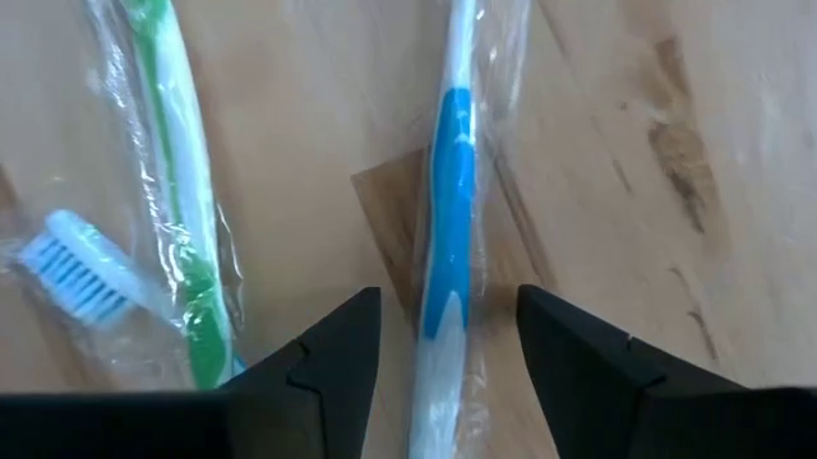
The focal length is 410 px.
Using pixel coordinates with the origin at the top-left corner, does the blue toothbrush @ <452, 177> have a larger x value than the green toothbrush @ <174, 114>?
yes
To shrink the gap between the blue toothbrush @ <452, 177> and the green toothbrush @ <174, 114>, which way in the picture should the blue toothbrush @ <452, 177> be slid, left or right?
left
